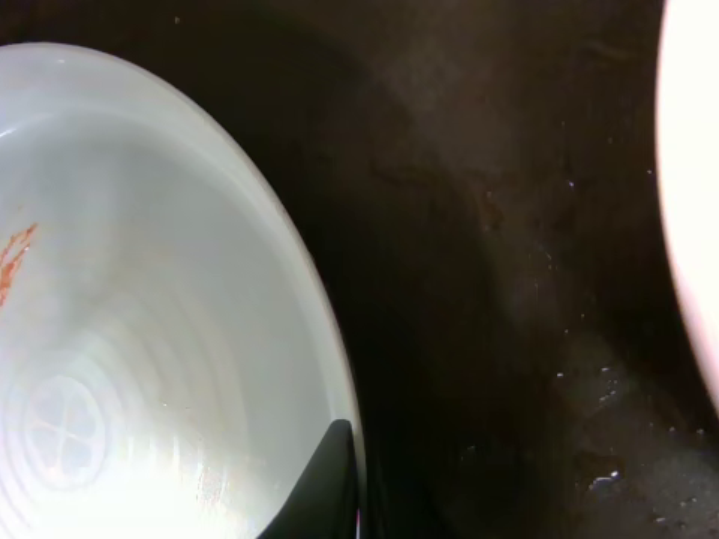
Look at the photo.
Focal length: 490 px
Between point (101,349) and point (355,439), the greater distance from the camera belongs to point (101,349).
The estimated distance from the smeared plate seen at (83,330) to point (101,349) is 0.008 meters.
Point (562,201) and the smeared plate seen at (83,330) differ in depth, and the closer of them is point (562,201).
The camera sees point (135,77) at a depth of 0.118 meters.
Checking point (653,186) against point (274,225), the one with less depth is point (653,186).
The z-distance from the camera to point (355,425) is 0.096 meters.
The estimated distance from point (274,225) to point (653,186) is 0.074 meters.
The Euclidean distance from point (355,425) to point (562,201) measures 0.058 meters.
